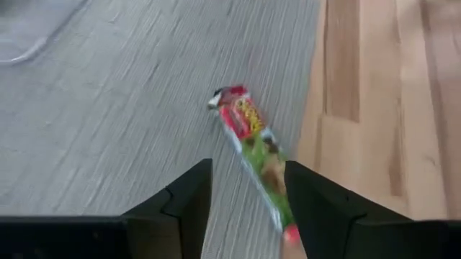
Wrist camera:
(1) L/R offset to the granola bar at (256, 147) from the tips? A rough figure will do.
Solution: 1 cm right
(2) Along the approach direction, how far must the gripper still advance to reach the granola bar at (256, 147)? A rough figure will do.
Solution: 8 cm
